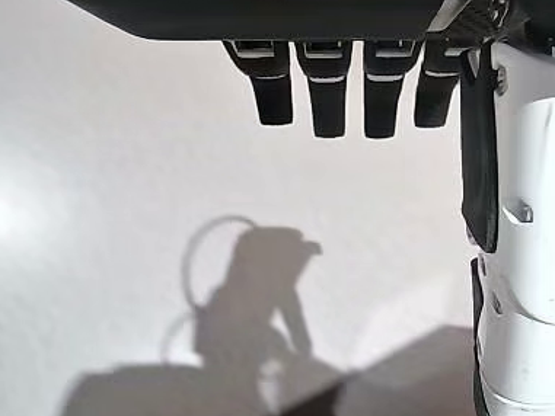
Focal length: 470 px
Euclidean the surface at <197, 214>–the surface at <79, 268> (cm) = 13.7
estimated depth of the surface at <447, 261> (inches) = 24.5
